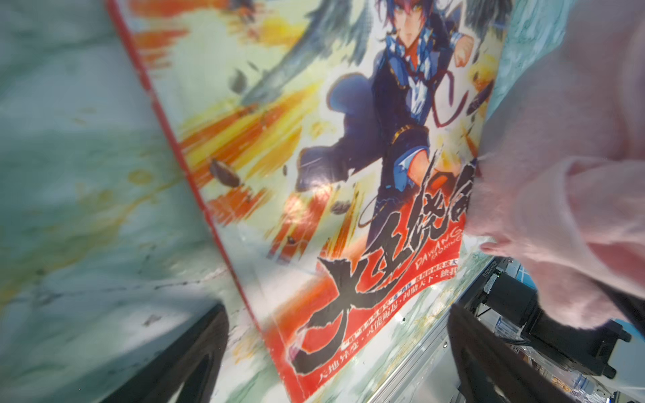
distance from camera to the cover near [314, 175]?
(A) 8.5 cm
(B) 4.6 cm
(A) 8.5 cm

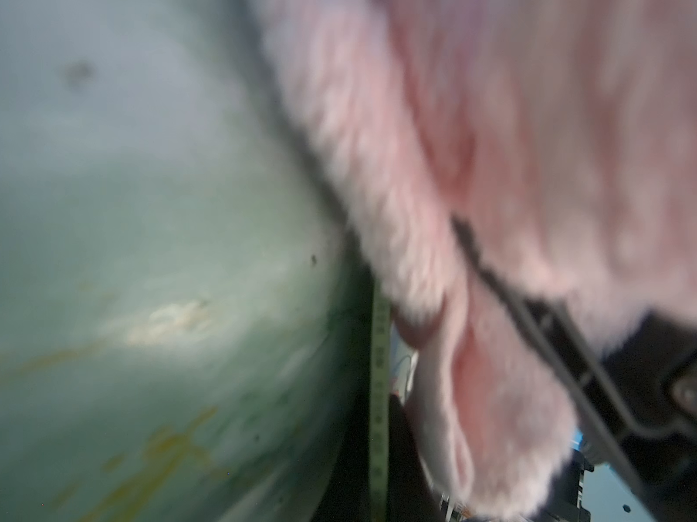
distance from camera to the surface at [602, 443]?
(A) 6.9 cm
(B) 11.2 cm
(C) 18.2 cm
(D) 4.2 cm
(A) 6.9 cm

